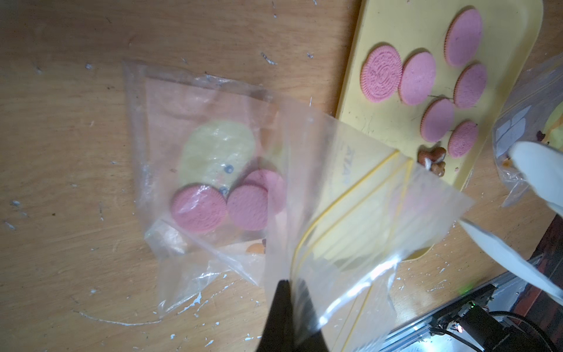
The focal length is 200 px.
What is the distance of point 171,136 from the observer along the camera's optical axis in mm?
142

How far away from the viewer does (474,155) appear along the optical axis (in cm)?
28.0

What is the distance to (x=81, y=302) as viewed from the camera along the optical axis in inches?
6.47

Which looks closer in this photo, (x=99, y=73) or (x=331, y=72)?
(x=99, y=73)

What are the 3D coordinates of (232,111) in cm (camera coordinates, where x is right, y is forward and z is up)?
(-4.1, 15.1, 4.7)

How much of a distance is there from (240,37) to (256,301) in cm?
25.2

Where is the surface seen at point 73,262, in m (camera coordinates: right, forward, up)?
(-0.164, 0.151, -0.061)

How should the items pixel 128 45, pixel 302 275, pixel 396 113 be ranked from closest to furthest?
pixel 302 275
pixel 128 45
pixel 396 113

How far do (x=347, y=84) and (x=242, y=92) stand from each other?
8.9 cm

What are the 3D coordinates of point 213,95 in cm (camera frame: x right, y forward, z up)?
(-5.3, 14.2, 5.6)

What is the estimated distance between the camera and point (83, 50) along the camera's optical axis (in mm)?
111

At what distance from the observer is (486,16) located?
19.9cm

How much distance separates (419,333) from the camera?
0.464 meters

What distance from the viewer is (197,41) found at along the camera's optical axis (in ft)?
0.418

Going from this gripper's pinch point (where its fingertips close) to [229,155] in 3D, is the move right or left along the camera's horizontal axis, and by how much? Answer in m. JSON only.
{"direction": "left", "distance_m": 0.048}

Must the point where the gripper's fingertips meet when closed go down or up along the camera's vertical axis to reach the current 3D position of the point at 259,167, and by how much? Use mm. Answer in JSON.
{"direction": "up", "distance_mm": 59}

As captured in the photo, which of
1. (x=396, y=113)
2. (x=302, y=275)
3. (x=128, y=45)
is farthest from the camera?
(x=396, y=113)

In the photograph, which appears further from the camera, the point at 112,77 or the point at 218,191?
the point at 218,191

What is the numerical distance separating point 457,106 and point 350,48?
0.163 m

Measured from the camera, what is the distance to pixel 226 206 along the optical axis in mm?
177

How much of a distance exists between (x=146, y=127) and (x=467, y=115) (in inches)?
13.39

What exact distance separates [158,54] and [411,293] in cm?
50.0

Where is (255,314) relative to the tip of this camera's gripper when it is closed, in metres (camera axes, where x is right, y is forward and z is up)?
(-0.040, 0.153, -0.111)

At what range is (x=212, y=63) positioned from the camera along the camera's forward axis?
13.5 cm

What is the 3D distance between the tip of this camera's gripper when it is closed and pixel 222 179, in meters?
0.103
